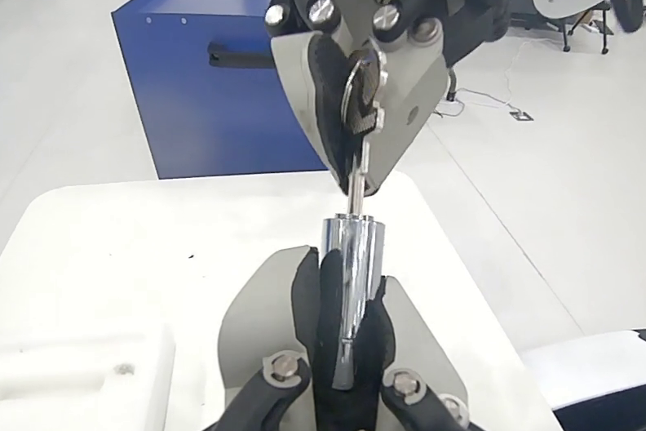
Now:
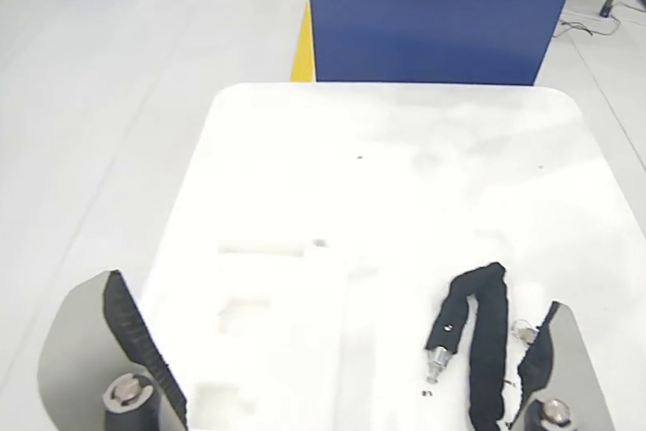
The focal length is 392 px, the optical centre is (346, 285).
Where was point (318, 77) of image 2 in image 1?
[159, 174]
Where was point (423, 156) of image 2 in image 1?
[263, 247]
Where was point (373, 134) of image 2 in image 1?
[210, 228]
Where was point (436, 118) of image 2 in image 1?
[278, 206]
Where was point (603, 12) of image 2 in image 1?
[449, 97]
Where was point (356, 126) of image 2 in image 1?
[190, 222]
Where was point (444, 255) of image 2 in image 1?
hidden
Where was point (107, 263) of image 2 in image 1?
out of view
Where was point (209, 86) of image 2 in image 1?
[73, 185]
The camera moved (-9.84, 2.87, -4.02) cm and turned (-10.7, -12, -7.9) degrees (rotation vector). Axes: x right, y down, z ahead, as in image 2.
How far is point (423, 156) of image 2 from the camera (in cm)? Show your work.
Same point in image 1: (263, 247)
Lens distortion: small
Without the rotation = (263, 247) rotated by (10.7, 12, 7.9) degrees = (356, 167)
Parallax in x = 356 - 423 = -67 px
Pixels from centre = 356 - 346 = 10 px
Depth = (focal length * move right - pixels from centre * move ahead) / parallax = (392 * (-9.84) - 10 * (-4.02)) / (-67) = (-3857.28 - (-40.2)) / (-67) = -3817.08 / (-67) = 57.0 cm
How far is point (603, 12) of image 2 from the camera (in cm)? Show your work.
Same point in image 1: (449, 97)
Lens distortion: too large to triangulate
Depth ≈ 205.9 cm
